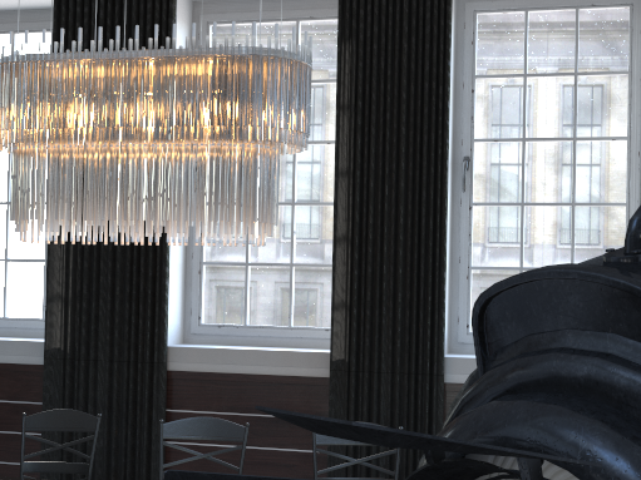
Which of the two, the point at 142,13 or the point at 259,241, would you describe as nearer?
the point at 259,241

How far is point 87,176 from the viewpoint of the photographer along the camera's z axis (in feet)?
13.4

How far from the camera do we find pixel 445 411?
563 centimetres

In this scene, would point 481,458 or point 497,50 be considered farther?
point 497,50

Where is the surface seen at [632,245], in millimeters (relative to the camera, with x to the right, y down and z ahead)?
(179, 3, 636)

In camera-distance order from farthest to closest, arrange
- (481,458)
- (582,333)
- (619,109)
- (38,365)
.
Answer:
(38,365), (619,109), (481,458), (582,333)

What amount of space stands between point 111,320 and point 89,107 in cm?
227

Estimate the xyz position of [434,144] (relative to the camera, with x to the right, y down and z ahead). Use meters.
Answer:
(0.58, -0.48, 5.65)

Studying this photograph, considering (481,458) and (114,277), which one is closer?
(481,458)

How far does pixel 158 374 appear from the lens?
598 centimetres

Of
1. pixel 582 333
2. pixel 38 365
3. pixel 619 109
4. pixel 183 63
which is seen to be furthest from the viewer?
pixel 38 365

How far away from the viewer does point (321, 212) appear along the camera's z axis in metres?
6.23

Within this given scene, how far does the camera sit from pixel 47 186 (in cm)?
411

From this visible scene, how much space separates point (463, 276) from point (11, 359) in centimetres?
258

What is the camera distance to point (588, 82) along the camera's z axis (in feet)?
19.3

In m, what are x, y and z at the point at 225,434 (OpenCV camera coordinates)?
(-0.42, 0.86, 4.90)

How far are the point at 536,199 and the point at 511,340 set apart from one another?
212 inches

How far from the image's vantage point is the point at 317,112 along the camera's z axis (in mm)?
6271

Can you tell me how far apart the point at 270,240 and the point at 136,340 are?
0.94m

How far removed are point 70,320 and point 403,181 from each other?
6.54 feet

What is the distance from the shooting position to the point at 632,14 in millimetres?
5828

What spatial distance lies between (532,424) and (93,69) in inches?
144

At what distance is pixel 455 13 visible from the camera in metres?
6.08
